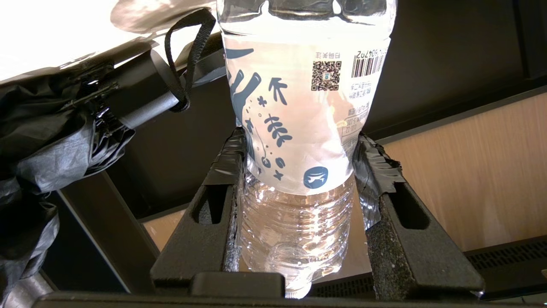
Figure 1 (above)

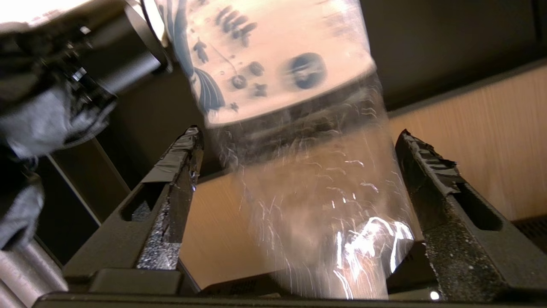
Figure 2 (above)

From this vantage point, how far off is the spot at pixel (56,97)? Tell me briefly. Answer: Roughly 18.4 centimeters.
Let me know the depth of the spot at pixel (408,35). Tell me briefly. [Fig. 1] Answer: About 40.1 centimeters.
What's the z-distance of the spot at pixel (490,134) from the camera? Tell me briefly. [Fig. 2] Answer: Approximately 41.4 centimeters.
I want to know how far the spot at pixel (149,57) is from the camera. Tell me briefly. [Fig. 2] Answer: The spot at pixel (149,57) sits about 20.2 centimeters away.
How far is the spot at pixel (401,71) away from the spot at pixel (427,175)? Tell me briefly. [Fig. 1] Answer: About 17.6 centimeters apart.
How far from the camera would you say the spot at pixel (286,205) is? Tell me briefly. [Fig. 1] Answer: Approximately 11.8 centimeters.
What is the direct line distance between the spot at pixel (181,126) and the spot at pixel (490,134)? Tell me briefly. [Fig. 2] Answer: approx 50.2 centimeters
